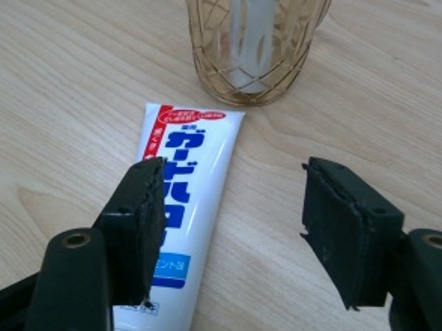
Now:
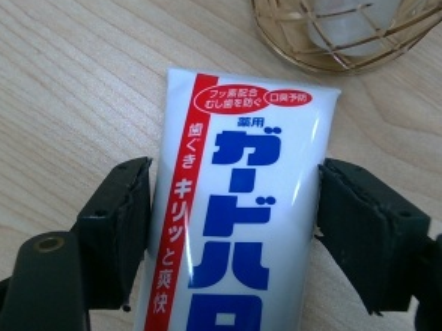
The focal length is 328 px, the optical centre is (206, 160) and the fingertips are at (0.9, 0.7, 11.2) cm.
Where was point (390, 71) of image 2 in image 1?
[279, 103]
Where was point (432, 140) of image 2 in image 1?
[304, 141]
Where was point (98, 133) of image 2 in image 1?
[104, 141]
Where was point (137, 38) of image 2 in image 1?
[130, 89]
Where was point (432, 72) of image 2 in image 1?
[304, 103]
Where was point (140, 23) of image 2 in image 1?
[132, 81]
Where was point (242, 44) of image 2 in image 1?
[192, 91]
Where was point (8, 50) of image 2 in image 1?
[54, 97]
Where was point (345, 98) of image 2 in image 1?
[251, 119]
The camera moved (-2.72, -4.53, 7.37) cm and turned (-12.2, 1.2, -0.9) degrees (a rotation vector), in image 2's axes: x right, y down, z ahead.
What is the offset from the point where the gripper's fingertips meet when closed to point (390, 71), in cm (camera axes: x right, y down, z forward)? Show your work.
Same point in image 1: (279, 103)
Lens distortion: small
Without the rotation = (279, 103) rotated by (12.2, -1.2, 0.9) degrees = (278, 29)
Parallax in x = 278 - 390 = -112 px
Pixels from centre = 278 - 206 = 72 px
Depth = (focal length × move right - pixels from centre × move ahead) / parallax = (328 × (-2.72) - 72 × 7.37) / (-112) = (-892.16 - 530.64) / (-112) = -1422.8 / (-112) = 12.7 cm
Right of the camera = (x - centre x) × depth / focal length = (390 - 206) × 12.7 / 328 = 7.1 cm
Down from the camera = (y - centre y) × depth / focal length = (71 - 160) × 12.7 / 328 = -3.4 cm
From the fingertips = (right, down, depth) - fingertips = (7.1, -3.4, 12.7) - (0.9, 0.7, 11.2) = (6.2, -4.1, 1.5) cm
Is that point where the fingertips would close? no
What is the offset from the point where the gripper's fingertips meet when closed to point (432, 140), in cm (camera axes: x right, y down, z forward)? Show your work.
Same point in image 1: (304, 141)
Lens distortion: small
Without the rotation = (304, 141) rotated by (12.2, -1.2, 0.9) degrees = (301, 71)
Parallax in x = 301 - 432 = -131 px
Pixels from centre = 301 - 206 = 95 px
Depth = (focal length × move right - pixels from centre × move ahead) / parallax = (328 × (-2.72) - 95 × 7.37) / (-131) = (-892.16 - 700.15) / (-131) = -1592.31 / (-131) = 12.2 cm
Right of the camera = (x - centre x) × depth / focal length = (432 - 206) × 12.2 / 328 = 8.4 cm
Down from the camera = (y - centre y) × depth / focal length = (140 - 160) × 12.2 / 328 = -0.7 cm
From the fingertips = (right, down, depth) - fingertips = (8.4, -0.7, 12.2) - (0.9, 0.7, 11.2) = (7.5, -1.4, 1.0) cm
Is that point where the fingertips would close? no
